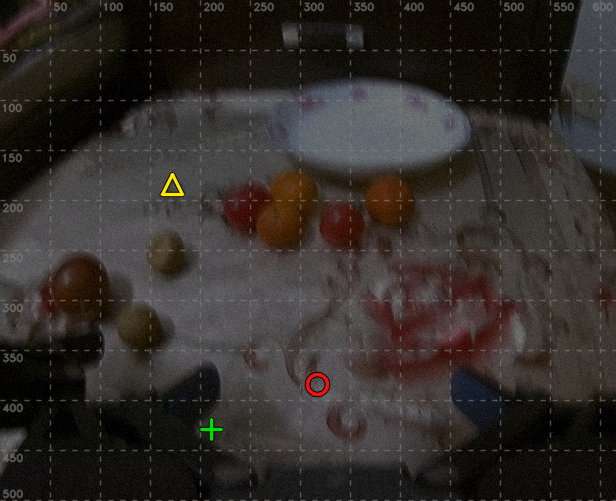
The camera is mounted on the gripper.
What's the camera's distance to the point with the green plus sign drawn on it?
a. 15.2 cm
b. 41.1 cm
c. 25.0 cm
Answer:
a.
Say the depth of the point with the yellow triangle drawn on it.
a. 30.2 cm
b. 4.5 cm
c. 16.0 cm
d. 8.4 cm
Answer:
a.
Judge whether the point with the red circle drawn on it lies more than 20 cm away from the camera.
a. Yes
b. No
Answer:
b.
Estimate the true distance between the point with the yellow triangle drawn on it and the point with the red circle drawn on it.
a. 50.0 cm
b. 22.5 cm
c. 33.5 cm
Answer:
b.
